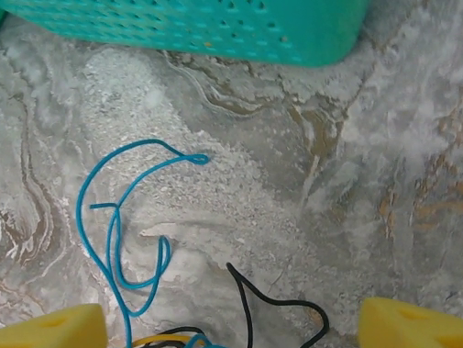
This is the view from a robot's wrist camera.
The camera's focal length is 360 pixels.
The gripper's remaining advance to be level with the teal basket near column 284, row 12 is 2.1 inches.
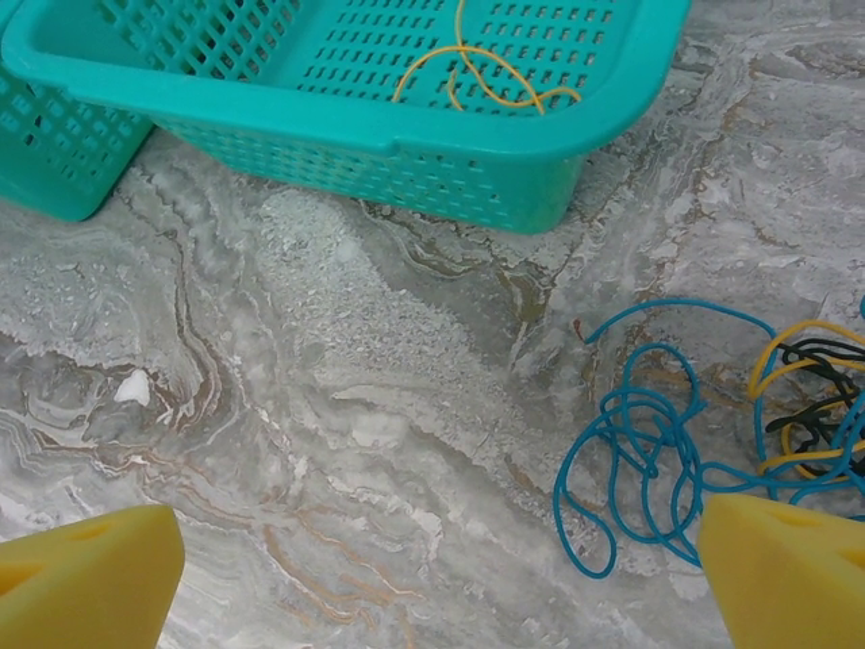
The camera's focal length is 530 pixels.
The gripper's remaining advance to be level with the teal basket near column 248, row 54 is 10.7 inches.
